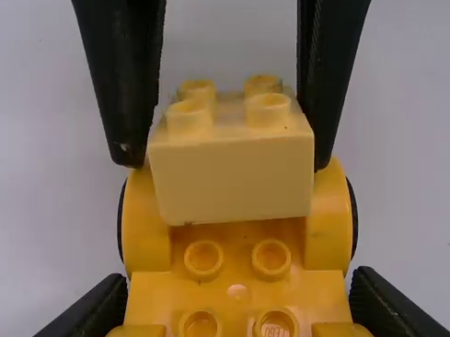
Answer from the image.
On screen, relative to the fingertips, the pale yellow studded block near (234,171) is higher.
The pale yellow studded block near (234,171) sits 3.8 cm from the gripper's fingertips.
